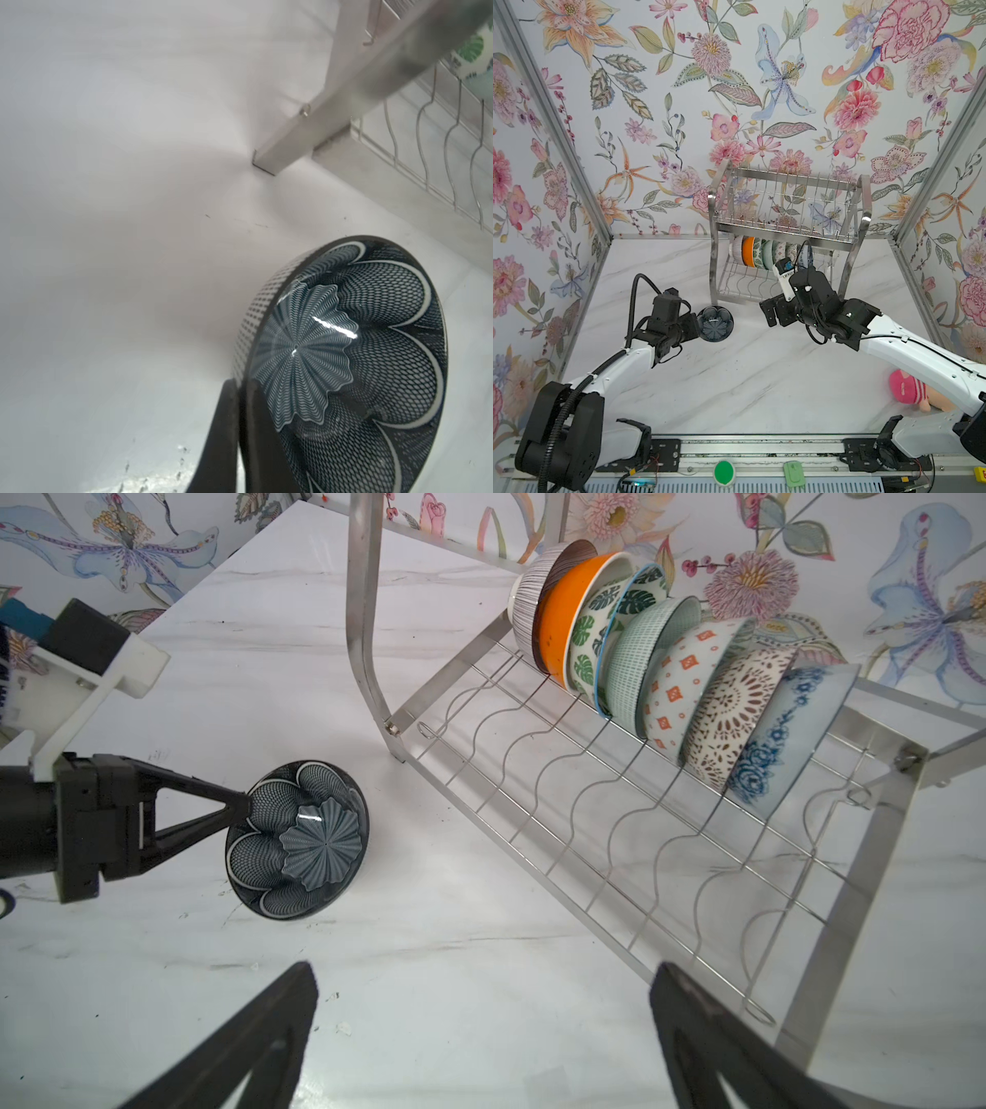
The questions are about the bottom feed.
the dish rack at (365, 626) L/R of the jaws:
left
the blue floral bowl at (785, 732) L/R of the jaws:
right
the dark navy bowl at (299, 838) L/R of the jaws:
left
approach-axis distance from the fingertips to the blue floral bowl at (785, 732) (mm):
156
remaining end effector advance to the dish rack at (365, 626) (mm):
195
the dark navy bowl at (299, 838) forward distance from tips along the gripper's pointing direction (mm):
186
